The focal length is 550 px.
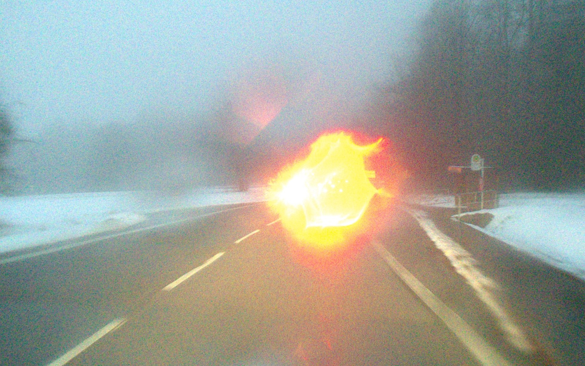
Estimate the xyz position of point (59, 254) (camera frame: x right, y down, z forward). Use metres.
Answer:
(-4.64, 1.35, 11.01)

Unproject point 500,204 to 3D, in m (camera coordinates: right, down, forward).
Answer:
(11.76, 1.17, 30.66)

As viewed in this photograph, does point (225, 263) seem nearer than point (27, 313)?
No

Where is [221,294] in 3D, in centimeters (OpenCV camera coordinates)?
(-97, 145, 747)

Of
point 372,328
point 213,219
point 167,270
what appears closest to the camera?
point 372,328

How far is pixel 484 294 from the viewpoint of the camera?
7.87 m

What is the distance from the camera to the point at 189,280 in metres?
8.43

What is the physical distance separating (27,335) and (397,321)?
3.92m

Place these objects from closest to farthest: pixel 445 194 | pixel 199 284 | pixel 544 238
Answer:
pixel 199 284 → pixel 544 238 → pixel 445 194

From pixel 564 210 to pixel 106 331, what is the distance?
73.0 ft

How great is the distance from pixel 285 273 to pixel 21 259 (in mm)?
4873

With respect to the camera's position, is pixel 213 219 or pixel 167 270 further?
pixel 213 219

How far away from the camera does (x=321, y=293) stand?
306 inches

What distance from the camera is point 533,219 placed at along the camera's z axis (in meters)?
22.1

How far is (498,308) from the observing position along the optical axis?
22.9 feet

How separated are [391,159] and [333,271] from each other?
60819 millimetres

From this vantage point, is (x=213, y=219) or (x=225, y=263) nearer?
(x=225, y=263)

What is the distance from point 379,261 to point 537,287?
3971 millimetres

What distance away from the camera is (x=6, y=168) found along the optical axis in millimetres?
20349

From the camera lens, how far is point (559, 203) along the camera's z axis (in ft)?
92.6

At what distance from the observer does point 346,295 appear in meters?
7.65

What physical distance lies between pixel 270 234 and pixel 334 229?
3.72 m

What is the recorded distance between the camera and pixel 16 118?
771 inches
